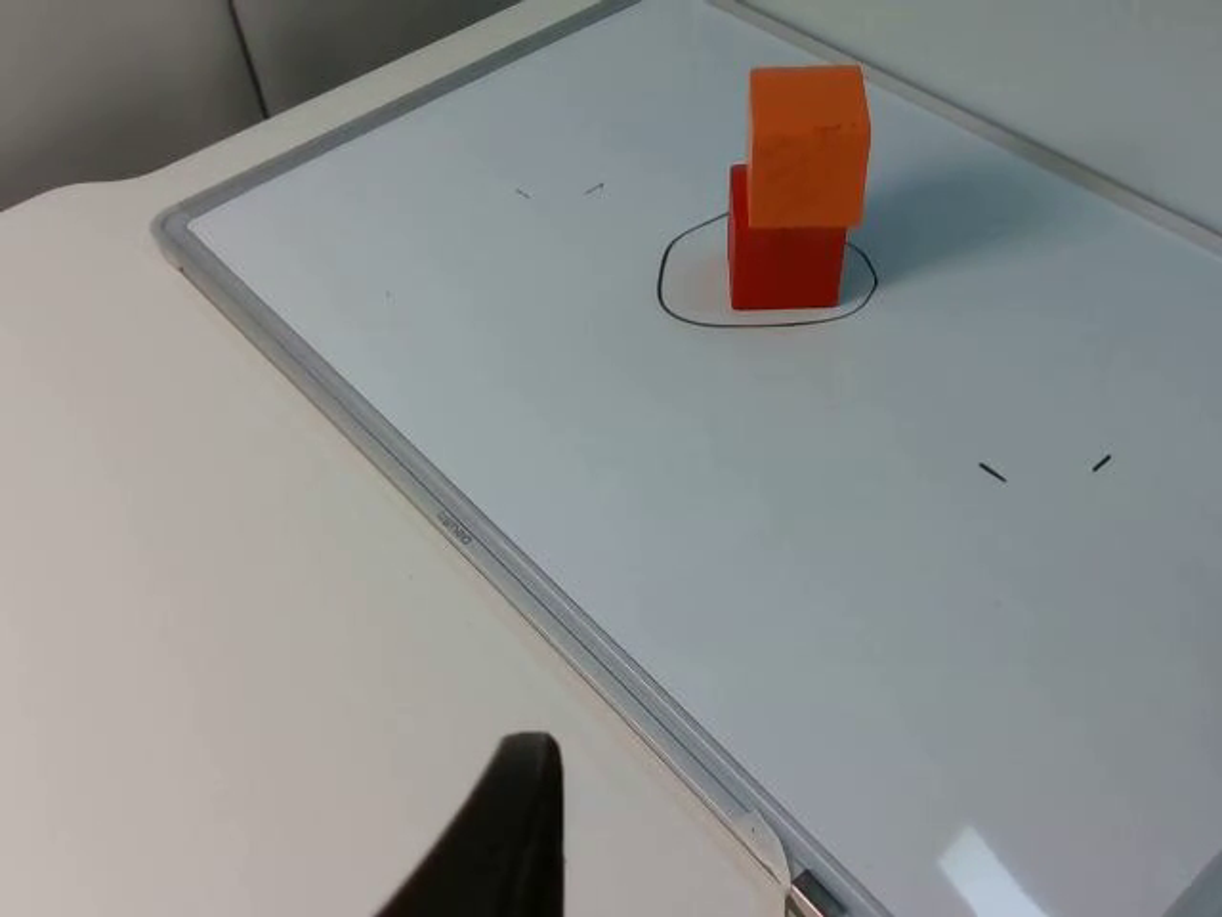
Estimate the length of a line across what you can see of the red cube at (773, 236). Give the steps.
True size ~ 5.3 cm
Opposite edges: (728, 236), (844, 236)
Size in the image = 844 - 728 = 116 px
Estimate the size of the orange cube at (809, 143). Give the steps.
True size ~ 6.8 cm
Opposite edges: (809, 67), (809, 226)
Size in the image = 226 - 67 = 159 px
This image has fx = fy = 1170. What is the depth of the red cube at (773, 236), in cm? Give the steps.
Distance from the camera = focal length * true size / size in the image = 1170 * 5.3 / 116 = 53.5 cm
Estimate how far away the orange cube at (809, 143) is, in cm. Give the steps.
Distance from the camera = focal length * true size / size in the image = 1170 * 6.8 / 159 = 50.0 cm
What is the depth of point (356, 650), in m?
0.464
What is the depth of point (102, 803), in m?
0.429
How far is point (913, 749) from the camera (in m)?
0.417
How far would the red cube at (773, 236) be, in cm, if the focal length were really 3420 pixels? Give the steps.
Distance from the camera = focal length * true size / size in the image = 3420 * 5.3 / 116 = 156.3 cm
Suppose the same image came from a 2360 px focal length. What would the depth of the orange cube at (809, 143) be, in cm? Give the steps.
Distance from the camera = focal length * true size / size in the image = 2360 * 6.8 / 159 = 100.9 cm
